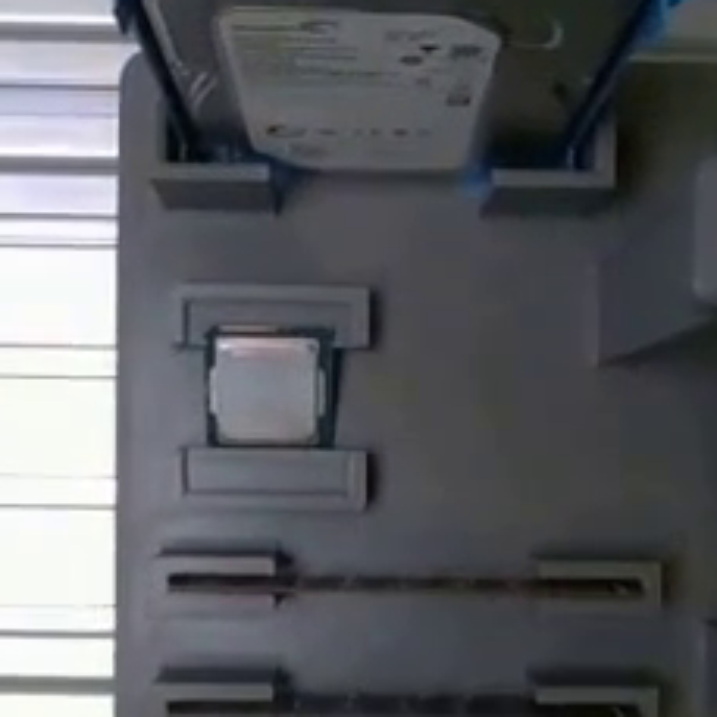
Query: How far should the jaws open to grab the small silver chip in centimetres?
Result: 3.4 centimetres.
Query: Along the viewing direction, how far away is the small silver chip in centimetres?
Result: 35.6 centimetres.
